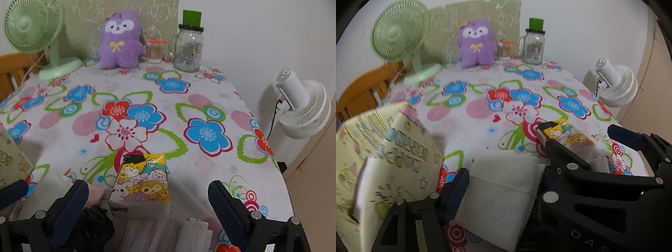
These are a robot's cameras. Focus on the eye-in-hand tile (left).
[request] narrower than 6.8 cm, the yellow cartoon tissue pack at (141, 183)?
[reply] yes
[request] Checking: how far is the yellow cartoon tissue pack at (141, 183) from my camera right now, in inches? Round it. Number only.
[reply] 5
